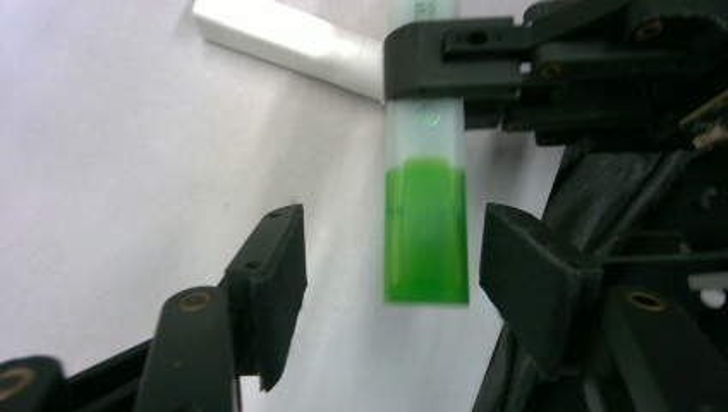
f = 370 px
**what is distance between the green cap @ (426, 230) and pixel (292, 273)
Use m.**
approximately 0.041 m

**Which object has the greater depth, the green cap @ (426, 230) or pixel (457, 375)?**
pixel (457, 375)

**Looking at this photo, what's the depth of pixel (191, 31)? Use m.**
approximately 0.168 m

**Compared with pixel (667, 199), is pixel (292, 273) closer to the camera? Yes or no?**
yes

